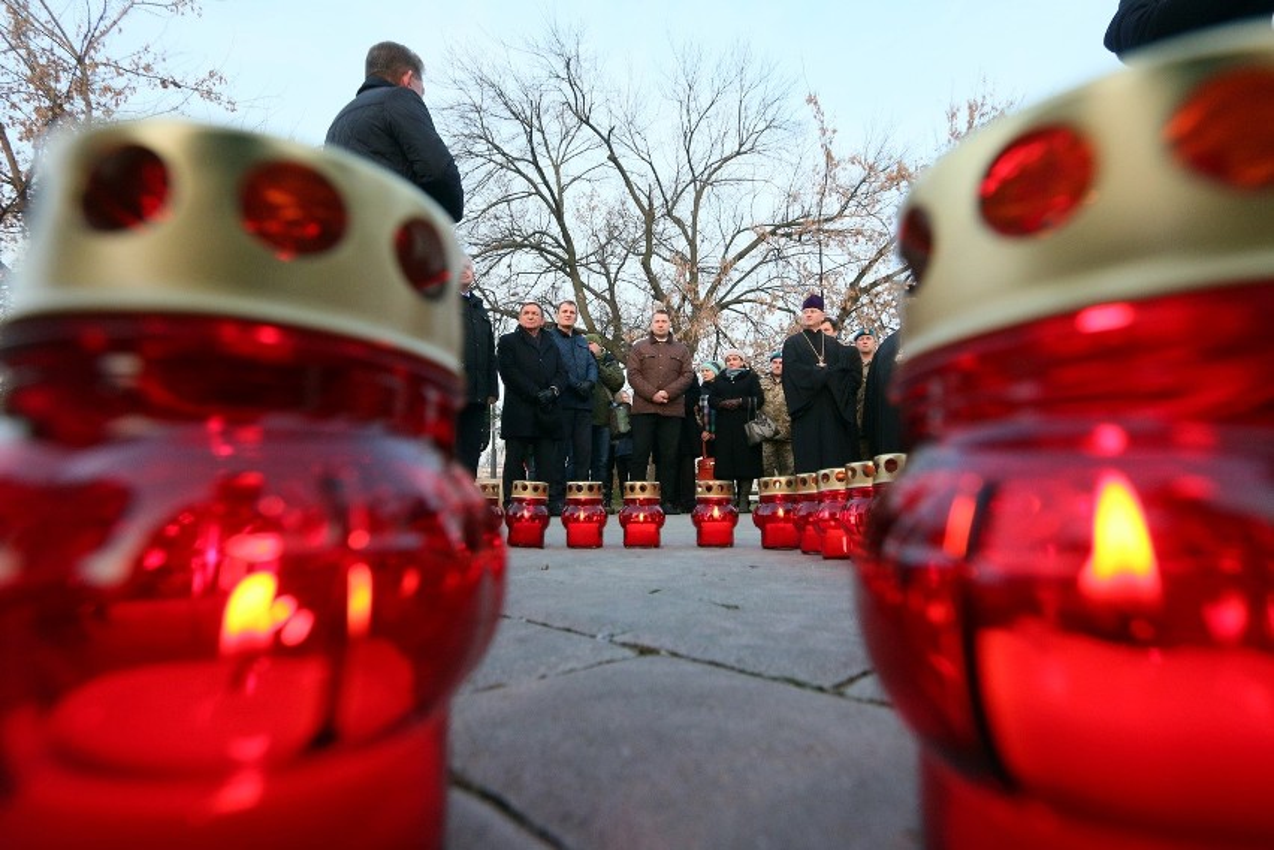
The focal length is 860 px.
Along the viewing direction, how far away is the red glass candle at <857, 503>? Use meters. The depth is 1.064 meters.
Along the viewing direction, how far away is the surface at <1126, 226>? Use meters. The depth is 0.332 meters.
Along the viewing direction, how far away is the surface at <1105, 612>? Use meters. The depth is 0.335 meters.
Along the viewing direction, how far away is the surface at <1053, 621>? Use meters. The depth is 0.338 meters.
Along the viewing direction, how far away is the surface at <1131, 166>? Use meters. The depth is 0.332 meters.
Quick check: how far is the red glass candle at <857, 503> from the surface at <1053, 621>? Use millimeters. Roughly 734 millimeters in a straight line.
